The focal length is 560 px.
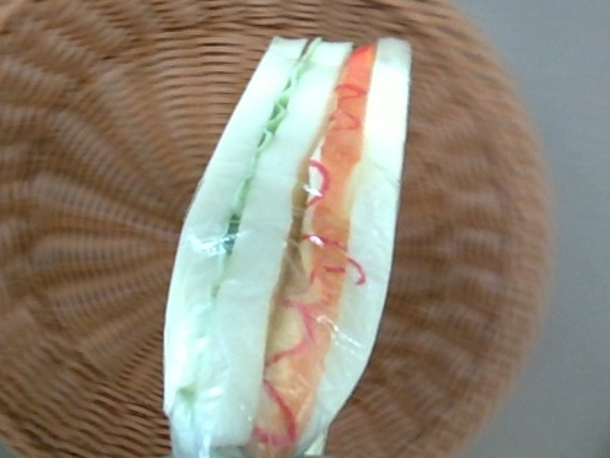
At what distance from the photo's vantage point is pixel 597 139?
29.7cm

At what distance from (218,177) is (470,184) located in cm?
15.9

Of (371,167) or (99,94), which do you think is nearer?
(371,167)

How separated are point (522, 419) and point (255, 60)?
25.4 centimetres

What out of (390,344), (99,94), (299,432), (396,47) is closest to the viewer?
(299,432)

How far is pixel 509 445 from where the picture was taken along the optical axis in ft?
1.10

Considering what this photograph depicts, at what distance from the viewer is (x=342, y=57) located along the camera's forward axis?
0.17 meters

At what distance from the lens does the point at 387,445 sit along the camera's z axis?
289mm

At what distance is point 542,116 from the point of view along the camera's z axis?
0.966 ft

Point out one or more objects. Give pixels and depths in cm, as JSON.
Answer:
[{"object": "basket", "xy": [52, 171], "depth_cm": 29.0}, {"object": "sandwich", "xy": [290, 264], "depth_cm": 13.5}]

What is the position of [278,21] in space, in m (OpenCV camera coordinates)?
(-0.013, -0.099, 0.272)

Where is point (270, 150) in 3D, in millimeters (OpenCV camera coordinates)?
(-9, -21, 149)

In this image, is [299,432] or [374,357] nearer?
[299,432]

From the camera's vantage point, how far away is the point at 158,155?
0.29 meters

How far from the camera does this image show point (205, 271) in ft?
0.43

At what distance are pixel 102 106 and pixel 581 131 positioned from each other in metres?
0.25

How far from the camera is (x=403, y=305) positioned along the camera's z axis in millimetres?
304
